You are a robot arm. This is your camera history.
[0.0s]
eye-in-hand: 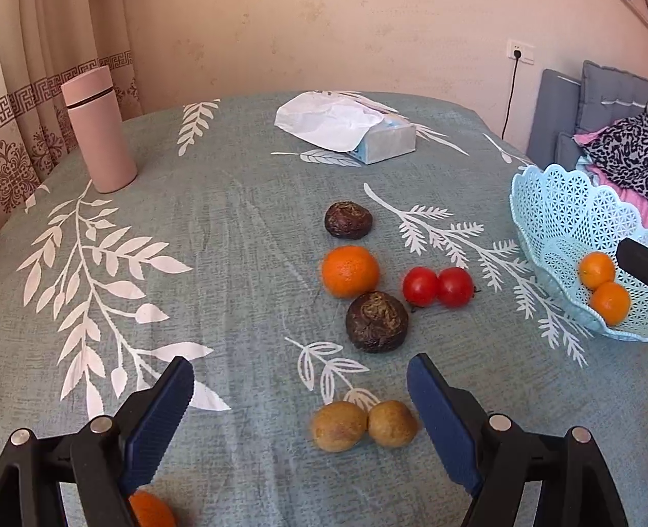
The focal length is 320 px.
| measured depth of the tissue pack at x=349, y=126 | 33.5 centimeters |
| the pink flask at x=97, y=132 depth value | 28.0 centimeters |
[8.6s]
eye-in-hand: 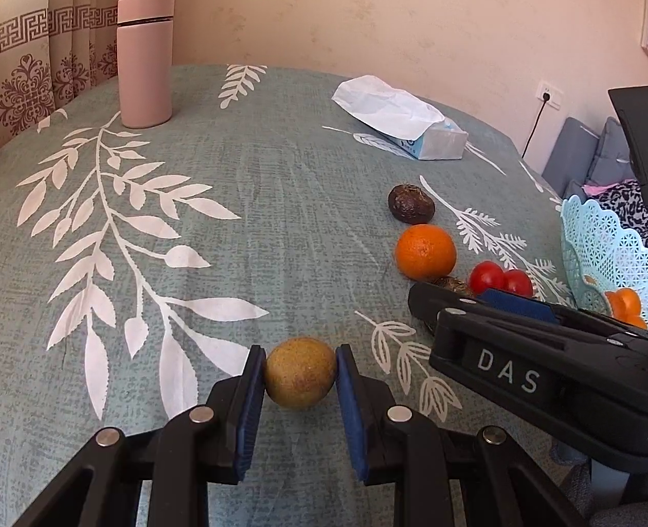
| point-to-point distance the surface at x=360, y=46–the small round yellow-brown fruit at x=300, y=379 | 111.3 centimeters |
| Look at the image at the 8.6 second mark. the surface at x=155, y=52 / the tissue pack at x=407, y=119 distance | 28.5 centimeters |
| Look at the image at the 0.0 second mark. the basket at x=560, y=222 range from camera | 27.8 centimeters |
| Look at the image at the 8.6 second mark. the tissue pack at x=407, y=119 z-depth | 31.8 centimeters |
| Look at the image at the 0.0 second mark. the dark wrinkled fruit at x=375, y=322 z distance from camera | 18.6 centimeters |
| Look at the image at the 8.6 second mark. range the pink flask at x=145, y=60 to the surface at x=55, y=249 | 22.7 centimeters |
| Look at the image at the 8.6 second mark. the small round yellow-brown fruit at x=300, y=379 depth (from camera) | 10.6 centimeters |
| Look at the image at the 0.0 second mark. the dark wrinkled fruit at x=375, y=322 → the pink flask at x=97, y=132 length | 36.4 centimeters |
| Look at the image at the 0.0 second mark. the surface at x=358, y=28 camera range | 87.1 centimeters |
